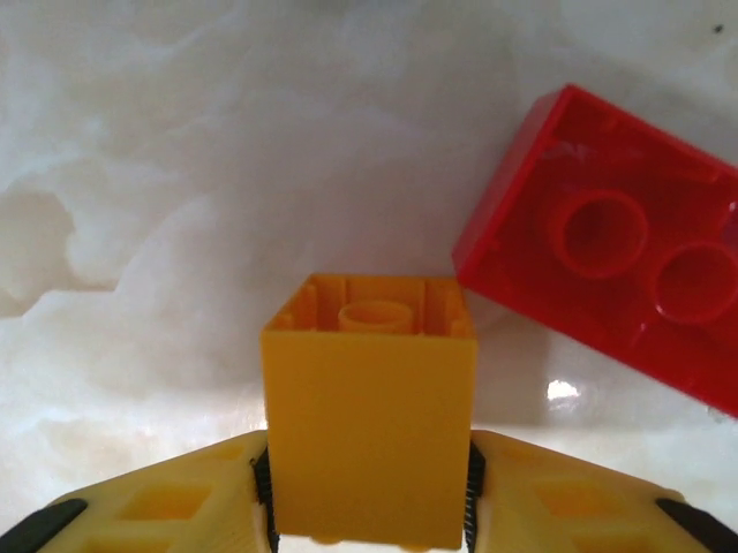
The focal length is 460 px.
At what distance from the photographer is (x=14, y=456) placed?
0.121 m

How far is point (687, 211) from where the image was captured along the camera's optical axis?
64 millimetres

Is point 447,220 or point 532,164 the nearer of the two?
point 532,164

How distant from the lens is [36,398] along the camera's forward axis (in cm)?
11.5

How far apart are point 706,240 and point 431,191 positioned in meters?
0.045

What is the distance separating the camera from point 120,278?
10.2 centimetres

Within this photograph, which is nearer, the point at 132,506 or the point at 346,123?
the point at 132,506

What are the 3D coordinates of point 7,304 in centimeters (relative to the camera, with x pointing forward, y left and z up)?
(10.8, 8.7, -0.6)

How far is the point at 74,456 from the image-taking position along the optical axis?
0.119 m

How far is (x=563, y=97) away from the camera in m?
0.062

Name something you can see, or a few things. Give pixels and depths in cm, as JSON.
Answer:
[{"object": "red lego", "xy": [612, 304], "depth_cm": 6.9}, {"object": "yellow-orange lego", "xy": [369, 404], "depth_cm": 7.0}]

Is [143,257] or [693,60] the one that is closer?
[693,60]

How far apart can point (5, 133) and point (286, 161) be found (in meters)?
0.062

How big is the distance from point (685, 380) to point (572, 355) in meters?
0.024

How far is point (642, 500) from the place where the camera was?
0.205 feet

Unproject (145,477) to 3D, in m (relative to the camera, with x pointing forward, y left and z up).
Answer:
(0.070, 0.035, -0.030)

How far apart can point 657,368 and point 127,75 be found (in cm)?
11.0

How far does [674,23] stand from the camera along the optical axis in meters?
0.076
